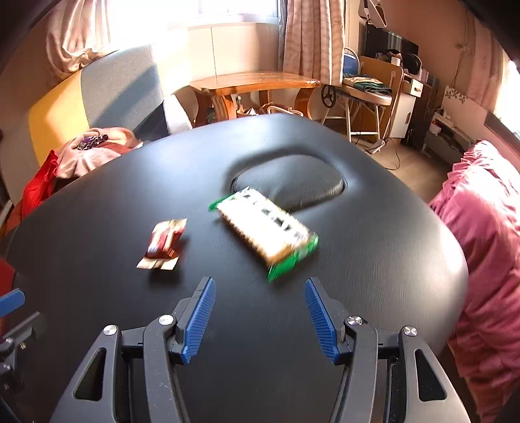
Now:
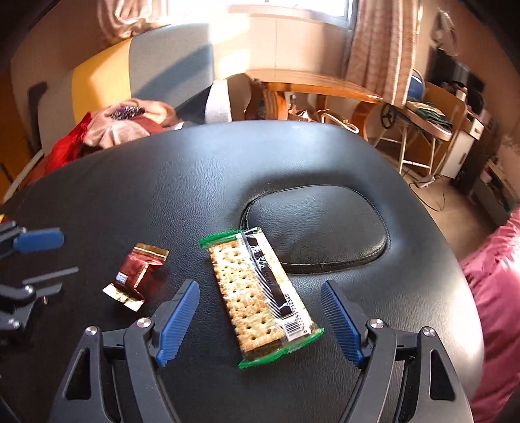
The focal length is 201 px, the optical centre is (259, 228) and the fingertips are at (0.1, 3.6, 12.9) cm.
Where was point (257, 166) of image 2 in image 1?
[230, 154]
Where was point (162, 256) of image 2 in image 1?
[182, 225]
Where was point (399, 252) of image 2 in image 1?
[356, 187]
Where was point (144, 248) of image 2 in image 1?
[164, 224]
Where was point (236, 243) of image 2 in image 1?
[235, 200]
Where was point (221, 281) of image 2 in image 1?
[235, 225]
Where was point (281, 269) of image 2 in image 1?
[275, 207]
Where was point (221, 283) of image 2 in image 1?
[235, 226]
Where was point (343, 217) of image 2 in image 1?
[307, 173]
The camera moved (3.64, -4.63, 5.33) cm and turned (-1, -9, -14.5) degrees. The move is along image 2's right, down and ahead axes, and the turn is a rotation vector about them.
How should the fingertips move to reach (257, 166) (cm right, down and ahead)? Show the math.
Match in image 1: (230, 154)
Lens distortion: small
Without the rotation = (230, 154) rotated by (1, 9, 14.5) degrees = (281, 149)
Disparity in x = 281 - 257 = 24 px
Pixels from centre = 281 - 259 = 22 px
Depth = (focal length * move right - pixels from centre * move ahead) / disparity = (201 * 3.64 - 22 * 5.33) / 24 = (731.64 - 117.26) / 24 = 614.38 / 24 = 25.6 cm
Right of the camera ≈ -0.3 cm
Down from the camera ≈ -8.1 cm
Offset = (right, down, depth) - fingertips = (-0.3, -8.1, 25.6) - (0.1, 3.6, 12.9) = (-0.4, -11.7, 12.7) cm
Between the fingers? no
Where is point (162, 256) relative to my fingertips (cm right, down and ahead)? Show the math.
Match in image 1: (182, 225)
Lens distortion: too large to triangulate
Depth ≈ 15.3 cm
Right of the camera ≈ -8.1 cm
Down from the camera ≈ 2.4 cm
Offset = (right, down, depth) - fingertips = (-8.1, 2.4, 15.3) - (0.1, 3.6, 12.9) = (-8.2, -1.2, 2.4) cm
Between the fingers? no
